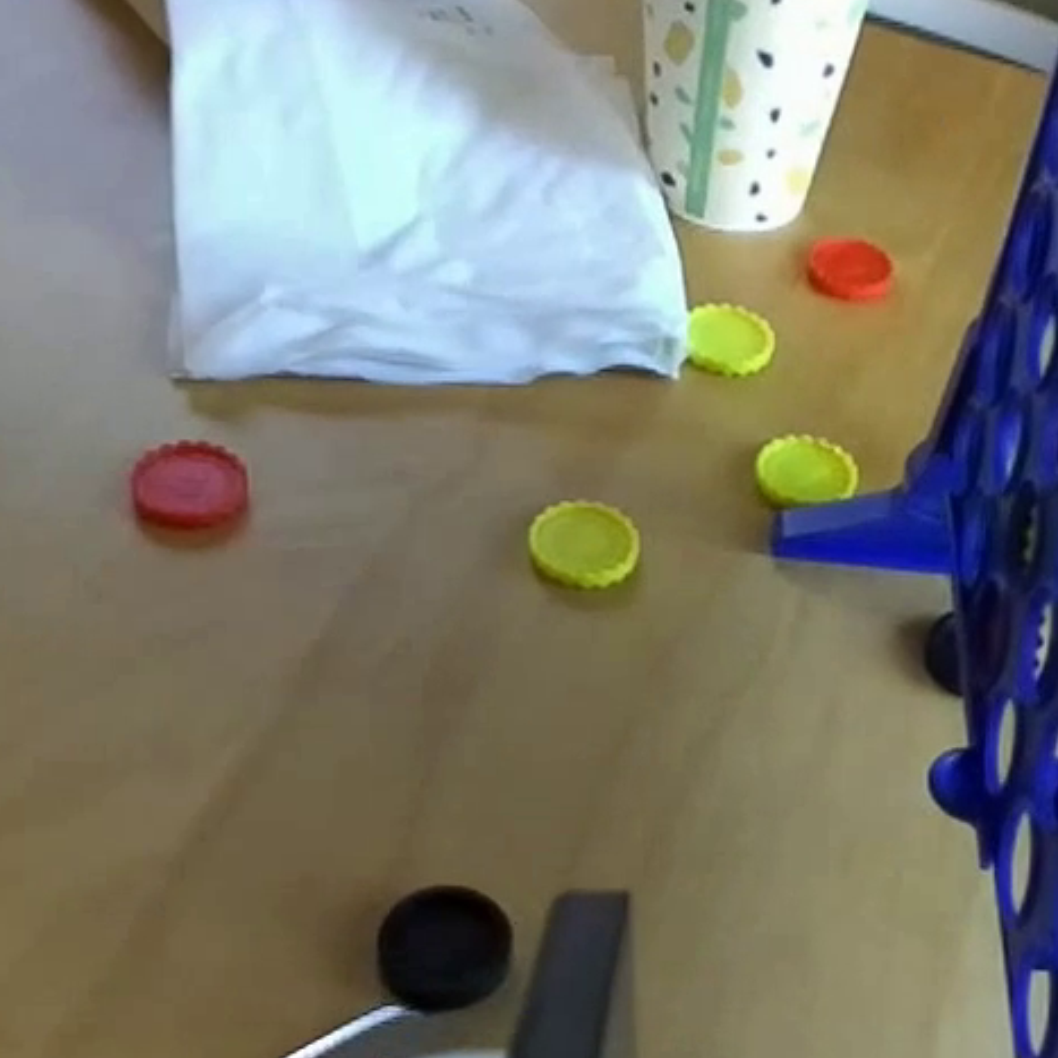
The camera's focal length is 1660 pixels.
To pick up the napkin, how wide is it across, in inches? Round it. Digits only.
6

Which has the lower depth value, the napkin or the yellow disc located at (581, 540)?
yellow disc

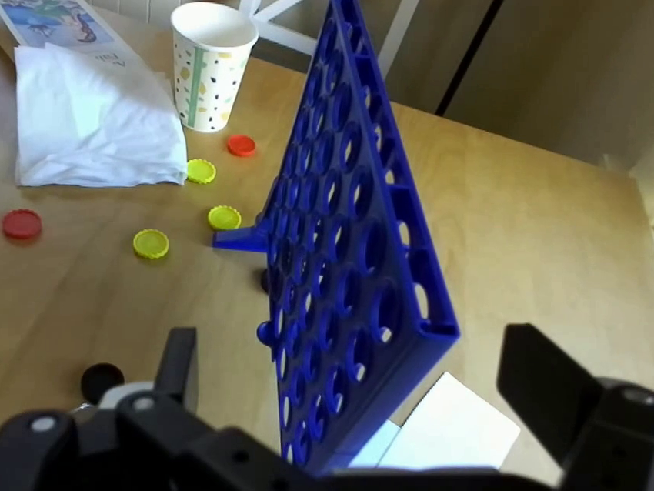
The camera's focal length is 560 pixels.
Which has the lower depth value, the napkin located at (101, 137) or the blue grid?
blue grid

